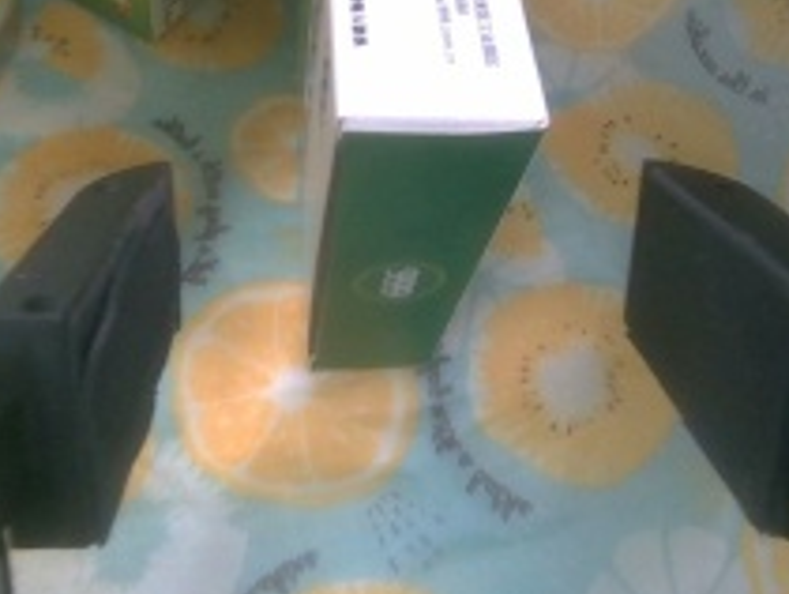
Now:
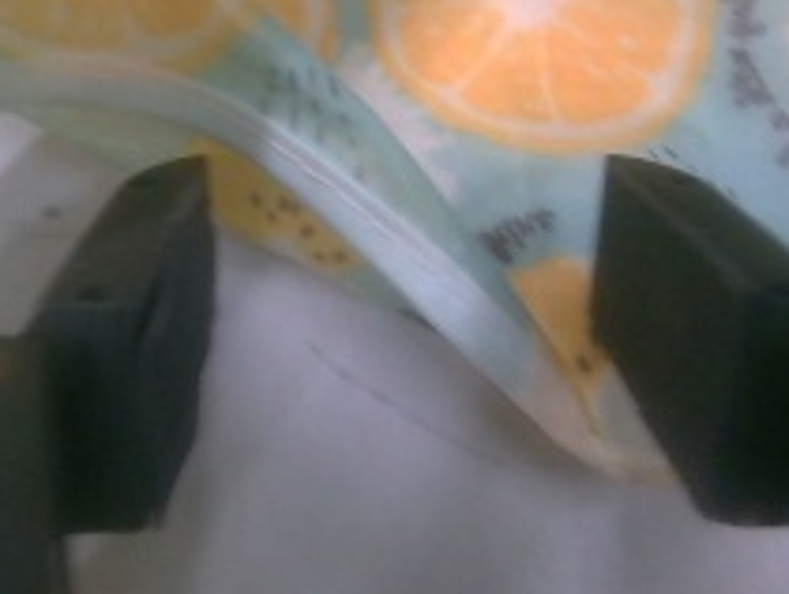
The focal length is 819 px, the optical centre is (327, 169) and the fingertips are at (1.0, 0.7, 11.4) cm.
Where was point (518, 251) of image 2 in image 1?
[292, 586]
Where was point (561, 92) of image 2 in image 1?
[317, 457]
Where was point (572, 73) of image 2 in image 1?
[325, 441]
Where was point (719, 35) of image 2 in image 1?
[423, 397]
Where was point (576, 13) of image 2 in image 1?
[324, 394]
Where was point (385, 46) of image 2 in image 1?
[190, 440]
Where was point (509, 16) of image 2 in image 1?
[277, 403]
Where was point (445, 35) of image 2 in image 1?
[232, 424]
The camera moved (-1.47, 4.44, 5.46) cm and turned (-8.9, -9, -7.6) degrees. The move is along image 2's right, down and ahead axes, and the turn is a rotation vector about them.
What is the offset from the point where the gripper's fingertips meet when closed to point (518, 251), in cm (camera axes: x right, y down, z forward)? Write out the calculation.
Same point in image 1: (292, 586)
Lens distortion: small
Corrected for the turn = (292, 586) rotated by (8.9, 9, 7.6) degrees = (376, 437)
Disparity in y = 437 - 251 = 186 px
Pixels from centre = 437 - 169 = 268 px
Depth = (focal length * move down - pixels from centre * move ahead) / disparity = (819 * 4.44 - 268 * 5.46) / 186 = (3636.36 - 1463.28) / 186 = 2173.08 / 186 = 11.7 cm
Right of the camera = (x - centre x) * depth / focal length = (518 - 327) * 11.7 / 819 = 2.7 cm
Down from the camera = (y - centre y) * depth / focal length = (251 - 169) * 11.7 / 819 = 1.2 cm
From the fingertips = (right, down, depth) - fingertips = (2.7, 1.2, 11.7) - (1.0, 0.7, 11.4) = (1.7, 0.5, 0.3) cm
If I closed now, would that point be between the fingertips? yes
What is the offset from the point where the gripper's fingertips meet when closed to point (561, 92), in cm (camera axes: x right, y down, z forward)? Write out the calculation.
Same point in image 1: (317, 457)
Lens distortion: small
Corrected for the turn = (317, 457) rotated by (8.9, 9, 7.6) degrees = (415, 327)
Disparity in y = 327 - 92 = 235 px
Pixels from centre = 327 - 169 = 158 px
Depth = (focal length * move down - pixels from centre * move ahead) / disparity = (819 * 4.44 - 158 * 5.46) / 235 = (3636.36 - 862.68) / 235 = 2773.68 / 235 = 11.8 cm
Right of the camera = (x - centre x) * depth / focal length = (561 - 327) * 11.8 / 819 = 3.4 cm
Down from the camera = (y - centre y) * depth / focal length = (92 - 169) * 11.8 / 819 = -1.1 cm
From the fingertips = (right, down, depth) - fingertips = (3.4, -1.1, 11.8) - (1.0, 0.7, 11.4) = (2.4, -1.8, 0.4) cm
If I closed now, would that point be between the fingertips? maybe
